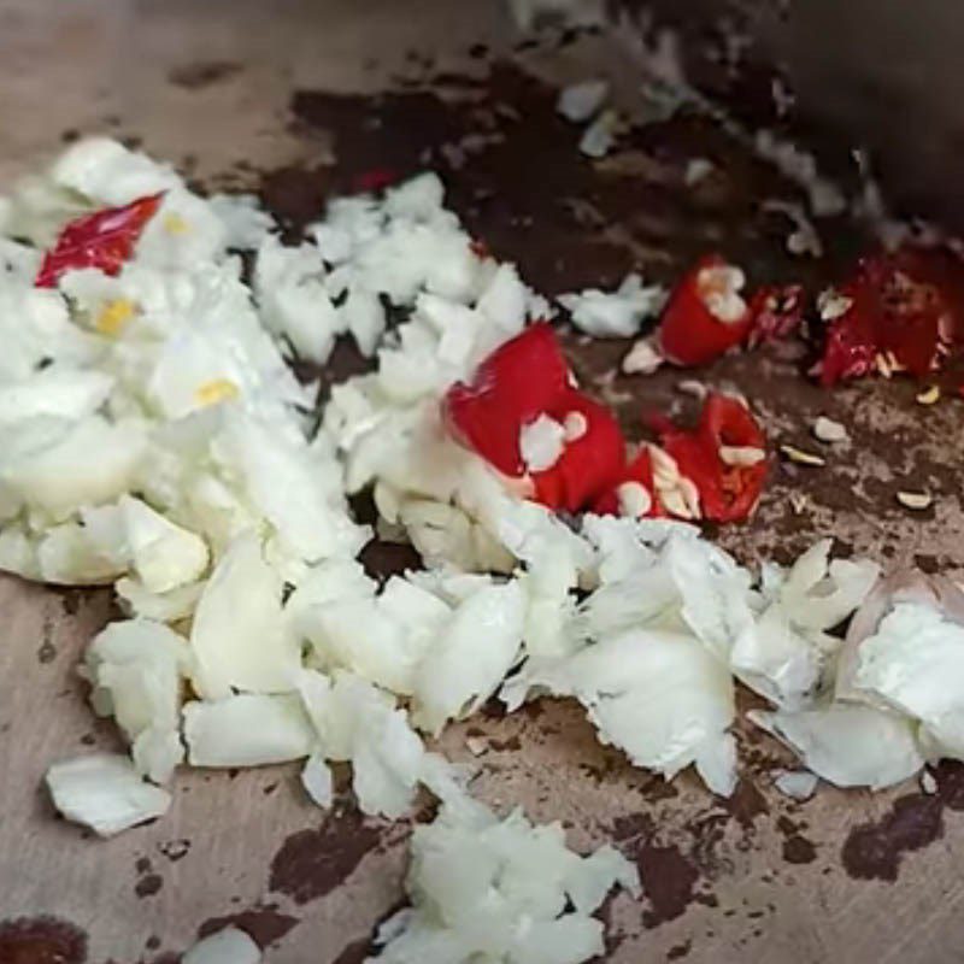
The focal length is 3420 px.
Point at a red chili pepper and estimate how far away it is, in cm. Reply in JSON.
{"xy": [509, 395], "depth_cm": 28.9}
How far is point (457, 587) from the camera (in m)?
0.274
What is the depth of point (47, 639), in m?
0.278
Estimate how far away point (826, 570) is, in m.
0.277
